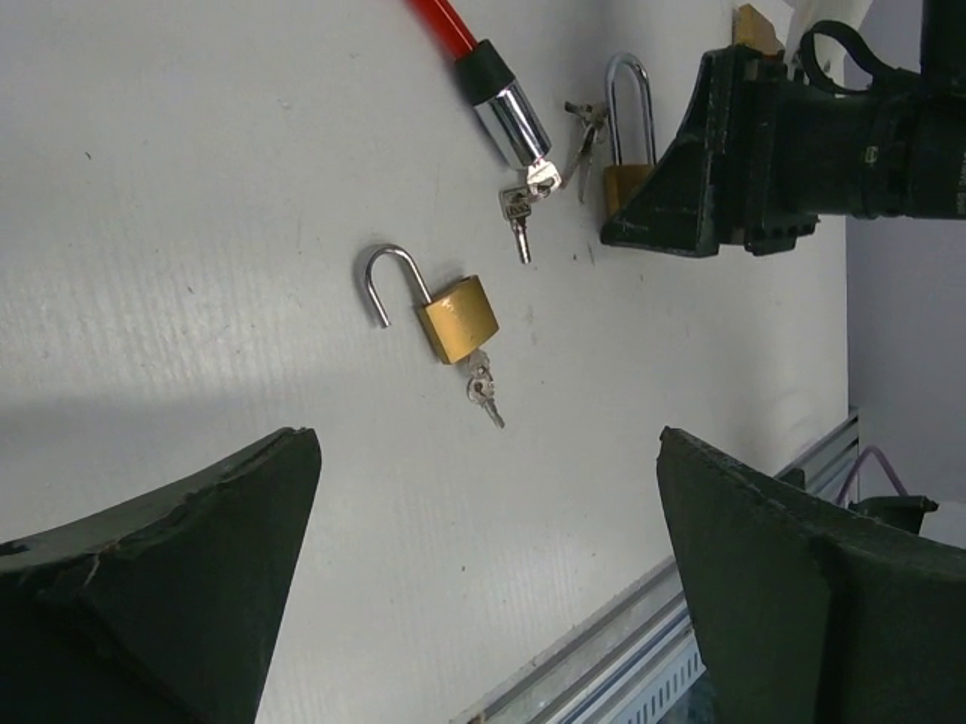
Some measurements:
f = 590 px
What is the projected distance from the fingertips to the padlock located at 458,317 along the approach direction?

About 11.9 centimeters.

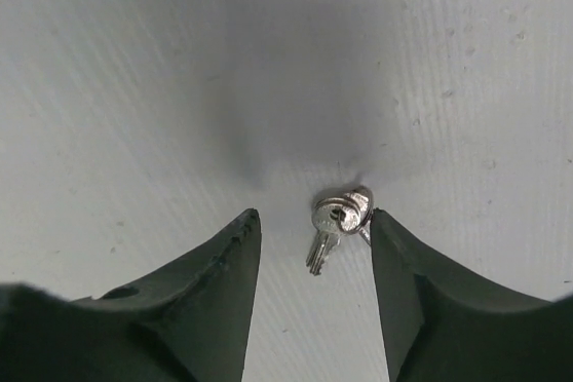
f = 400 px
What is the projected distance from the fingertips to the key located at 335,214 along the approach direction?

About 0.9 centimeters.

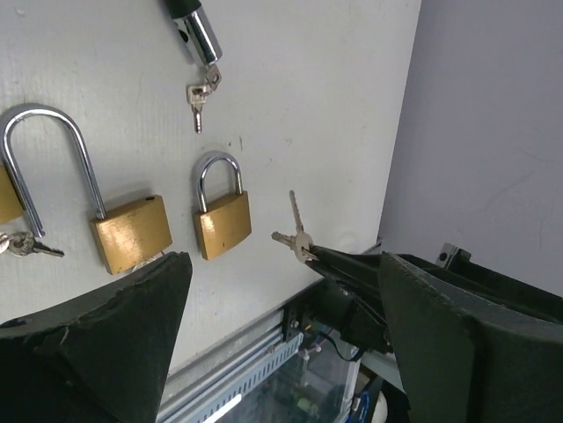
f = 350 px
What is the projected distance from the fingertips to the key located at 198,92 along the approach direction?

About 18.7 centimeters.

